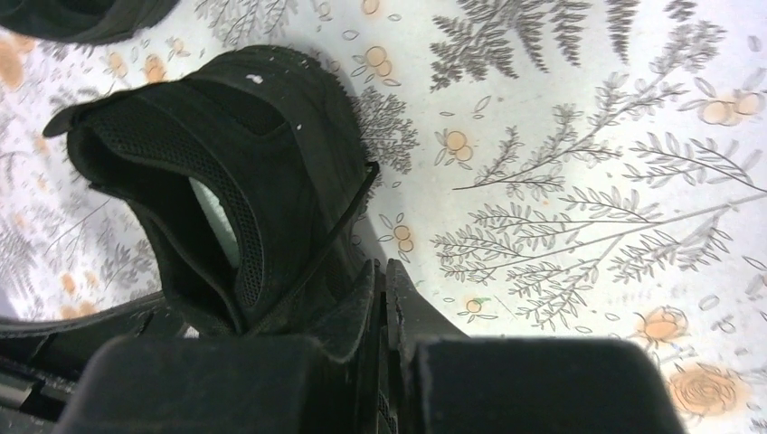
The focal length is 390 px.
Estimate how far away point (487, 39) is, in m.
0.178
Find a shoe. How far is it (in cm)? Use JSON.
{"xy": [246, 127], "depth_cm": 15.6}
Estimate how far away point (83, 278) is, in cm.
38.4
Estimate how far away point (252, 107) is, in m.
0.161
